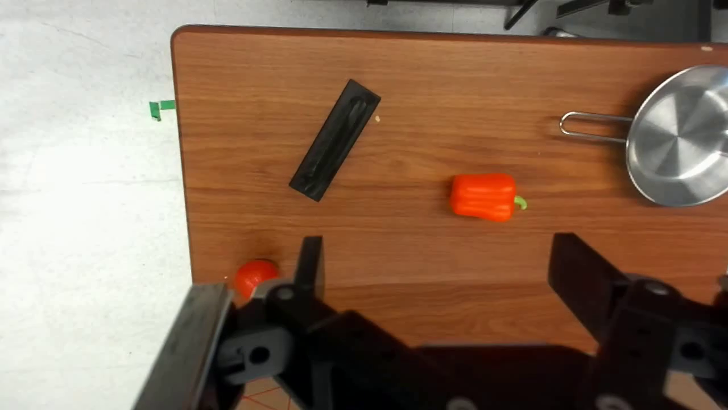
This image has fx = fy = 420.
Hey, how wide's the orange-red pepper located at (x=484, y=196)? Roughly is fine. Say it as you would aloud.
four centimetres
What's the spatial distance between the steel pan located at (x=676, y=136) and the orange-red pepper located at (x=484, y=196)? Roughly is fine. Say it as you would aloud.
twenty-one centimetres
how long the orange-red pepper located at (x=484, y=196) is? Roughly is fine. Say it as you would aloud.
six centimetres
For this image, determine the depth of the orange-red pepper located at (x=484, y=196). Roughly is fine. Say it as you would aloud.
thirty-nine centimetres
